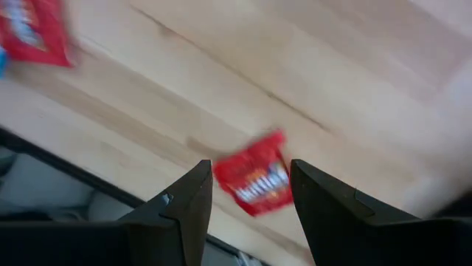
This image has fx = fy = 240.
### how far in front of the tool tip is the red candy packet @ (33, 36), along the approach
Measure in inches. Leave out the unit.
4.7

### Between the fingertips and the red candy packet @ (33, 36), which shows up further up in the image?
the red candy packet @ (33, 36)

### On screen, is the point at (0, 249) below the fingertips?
yes

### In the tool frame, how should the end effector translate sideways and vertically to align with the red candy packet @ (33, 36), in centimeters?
left 18.0, up 6.1

